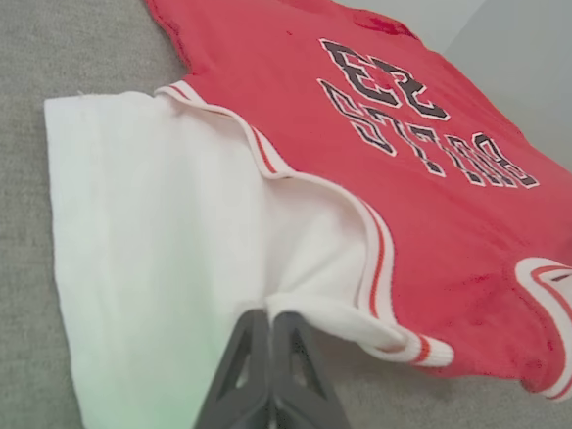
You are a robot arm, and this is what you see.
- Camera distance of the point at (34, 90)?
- 18.5cm.
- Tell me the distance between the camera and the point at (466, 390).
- 20.5cm.
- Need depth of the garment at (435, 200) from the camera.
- 25.9cm.
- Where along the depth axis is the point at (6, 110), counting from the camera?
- 17.3cm.
